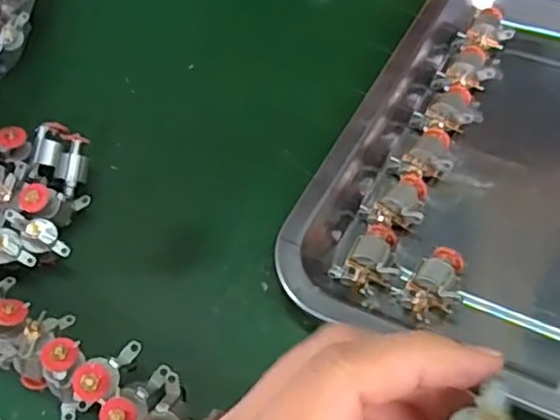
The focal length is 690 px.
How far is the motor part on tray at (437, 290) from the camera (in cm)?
30.5
